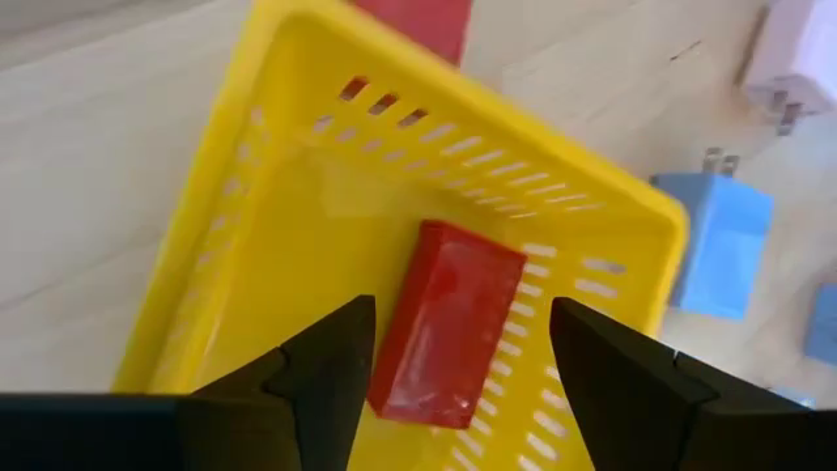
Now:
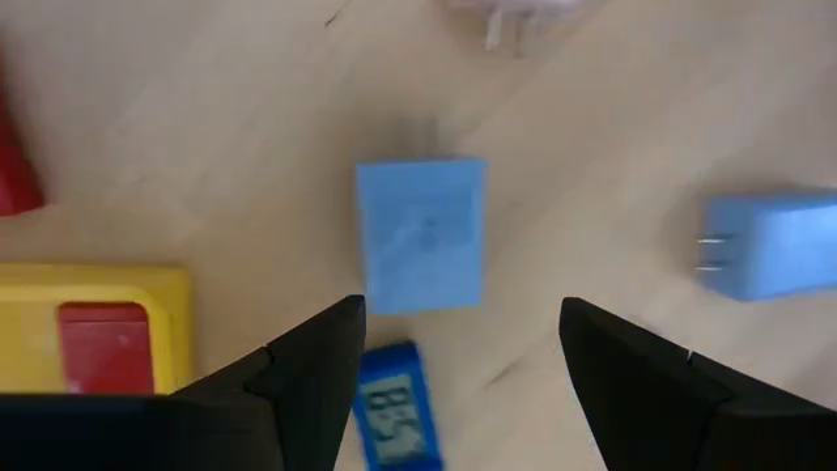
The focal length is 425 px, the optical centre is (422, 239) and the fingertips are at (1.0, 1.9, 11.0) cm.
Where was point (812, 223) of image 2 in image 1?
out of view
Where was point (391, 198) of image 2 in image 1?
[724, 209]
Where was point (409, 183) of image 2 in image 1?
[737, 201]
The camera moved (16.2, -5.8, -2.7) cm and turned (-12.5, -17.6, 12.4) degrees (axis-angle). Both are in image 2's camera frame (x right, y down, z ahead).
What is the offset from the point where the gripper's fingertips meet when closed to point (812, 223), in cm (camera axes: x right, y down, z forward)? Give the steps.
In image 1: out of view, so can't triangulate
Estimated depth: about 17.9 cm
Right of the camera: about 16.7 cm
Down from the camera: about -0.7 cm
From the fingertips = (right, down, depth) - fingertips = (16.7, -0.7, 17.9) - (1.0, 1.9, 11.0) = (15.7, -2.6, 6.9) cm
Between the fingers? no
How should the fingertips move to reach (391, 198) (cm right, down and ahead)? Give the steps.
In image 1: (724, 209)
Lens distortion: small
Corrected for the turn = (724, 209) rotated by (12.5, 17.6, -12.4) degrees = (988, -30)
Shift in x = 988 - 391 = 597 px
Pixels from centre = 988 - 422 = 566 px
Depth = (focal length * move right - pixels from centre * move ahead) / shift = (425 * 16.2 - 566 * (-2.7)) / 597 = (6885 - (-1528.2)) / 597 = 8413.2 / 597 = 14.1 cm
Right of the camera = (x - centre x) * depth / focal length = (391 - 422) * 14.1 / 425 = -1.0 cm
Down from the camera = (y - centre y) * depth / focal length = (198 - 239) * 14.1 / 425 = -1.4 cm
From the fingertips = (right, down, depth) - fingertips = (-1.0, -1.4, 14.1) - (1.0, 1.9, 11.0) = (-2.0, -3.3, 3.1) cm
Between the fingers? no
